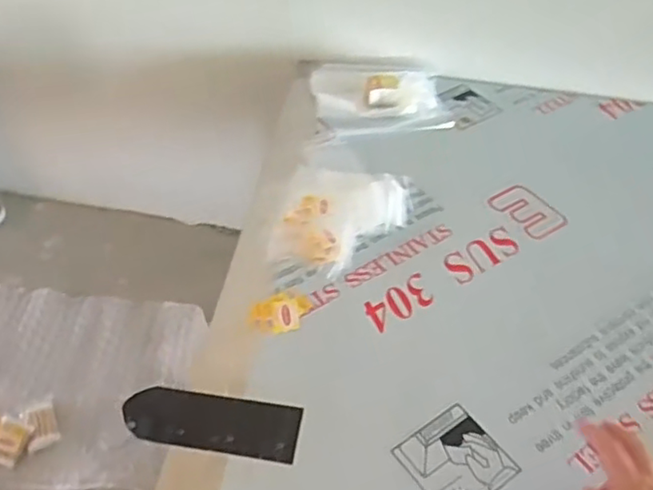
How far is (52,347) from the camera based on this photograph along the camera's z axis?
1182 millimetres

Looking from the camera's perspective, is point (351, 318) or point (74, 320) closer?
point (351, 318)

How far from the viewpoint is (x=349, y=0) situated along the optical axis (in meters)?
1.420

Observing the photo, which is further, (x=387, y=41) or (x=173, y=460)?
(x=387, y=41)

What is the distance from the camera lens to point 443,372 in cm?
69.1

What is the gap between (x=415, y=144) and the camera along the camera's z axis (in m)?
0.945

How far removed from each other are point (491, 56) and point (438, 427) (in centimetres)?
99.1

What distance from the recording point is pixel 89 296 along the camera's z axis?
1257 millimetres

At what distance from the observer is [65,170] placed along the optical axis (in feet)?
4.715

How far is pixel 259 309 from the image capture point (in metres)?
0.733

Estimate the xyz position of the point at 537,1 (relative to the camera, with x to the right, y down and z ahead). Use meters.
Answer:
(0.429, -0.493, 1.295)

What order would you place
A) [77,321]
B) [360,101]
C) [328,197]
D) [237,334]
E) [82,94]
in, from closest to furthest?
[237,334] → [328,197] → [360,101] → [77,321] → [82,94]

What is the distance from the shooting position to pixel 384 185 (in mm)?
846

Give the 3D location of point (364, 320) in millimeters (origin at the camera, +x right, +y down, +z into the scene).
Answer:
(43, 86, 733)

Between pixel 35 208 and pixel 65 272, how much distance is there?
0.197m

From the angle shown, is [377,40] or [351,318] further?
[377,40]

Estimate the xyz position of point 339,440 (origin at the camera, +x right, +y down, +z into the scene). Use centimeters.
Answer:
(1.3, 19.5, 63.7)

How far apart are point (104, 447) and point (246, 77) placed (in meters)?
0.862

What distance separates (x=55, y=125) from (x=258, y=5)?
1.719 feet

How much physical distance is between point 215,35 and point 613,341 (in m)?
1.112

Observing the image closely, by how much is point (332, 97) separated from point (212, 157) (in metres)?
0.630

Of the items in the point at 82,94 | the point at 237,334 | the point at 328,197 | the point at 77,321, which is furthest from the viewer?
the point at 82,94

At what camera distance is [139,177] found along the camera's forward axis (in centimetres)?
151.0
